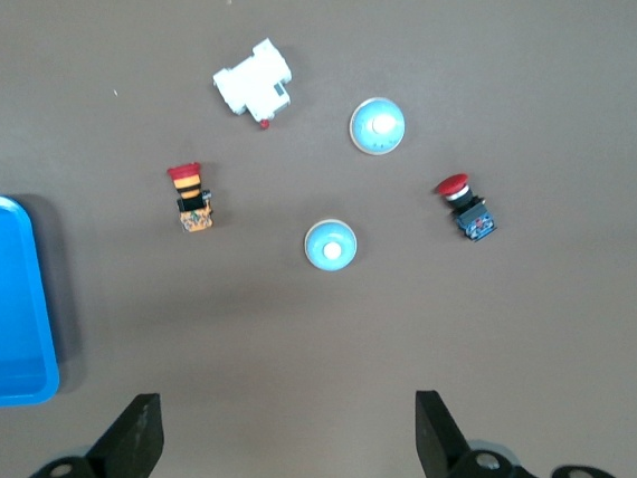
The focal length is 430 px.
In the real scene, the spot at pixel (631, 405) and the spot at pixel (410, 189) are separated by 43.9 centimetres, point to point.
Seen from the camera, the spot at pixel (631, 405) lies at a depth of 59.2 centimetres.
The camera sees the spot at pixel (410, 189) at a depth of 53.0 centimetres.
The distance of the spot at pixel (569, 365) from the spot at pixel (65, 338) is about 66.8 centimetres.
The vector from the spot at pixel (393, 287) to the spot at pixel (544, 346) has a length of 22.2 centimetres.
